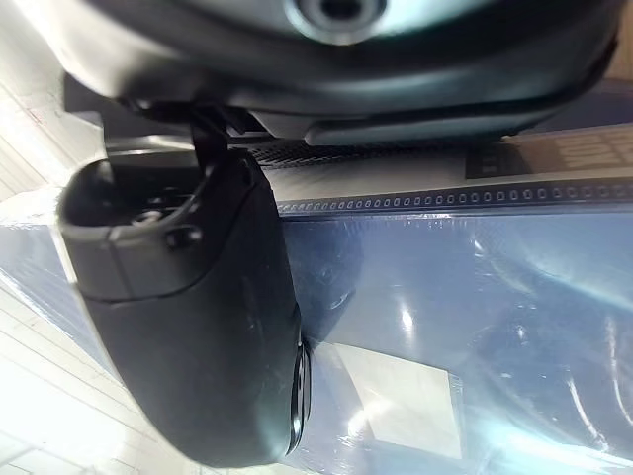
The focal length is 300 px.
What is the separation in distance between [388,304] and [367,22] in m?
0.07

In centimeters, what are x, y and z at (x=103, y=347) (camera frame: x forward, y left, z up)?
(6.2, 4.6, -2.2)

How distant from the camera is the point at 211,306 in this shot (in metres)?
0.06

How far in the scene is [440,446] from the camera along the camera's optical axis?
14.0cm

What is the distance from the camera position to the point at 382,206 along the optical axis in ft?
0.26

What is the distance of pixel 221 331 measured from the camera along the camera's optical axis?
0.07 meters

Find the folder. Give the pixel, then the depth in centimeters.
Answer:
(475, 327), 8.8 centimeters

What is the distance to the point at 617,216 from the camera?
0.202ft

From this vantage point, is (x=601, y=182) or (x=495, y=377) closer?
(x=601, y=182)

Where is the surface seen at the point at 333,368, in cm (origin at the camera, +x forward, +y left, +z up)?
(12.8, -0.5, -5.4)

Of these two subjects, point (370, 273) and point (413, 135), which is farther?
point (370, 273)

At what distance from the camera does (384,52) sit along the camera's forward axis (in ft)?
0.14

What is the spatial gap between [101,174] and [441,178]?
7.9cm

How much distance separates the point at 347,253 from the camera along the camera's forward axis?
0.09 meters

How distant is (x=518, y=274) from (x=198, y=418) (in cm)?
9.0

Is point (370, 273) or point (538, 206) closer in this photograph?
point (538, 206)

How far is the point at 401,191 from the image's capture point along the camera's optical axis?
0.269ft

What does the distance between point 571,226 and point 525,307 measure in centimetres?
2.6
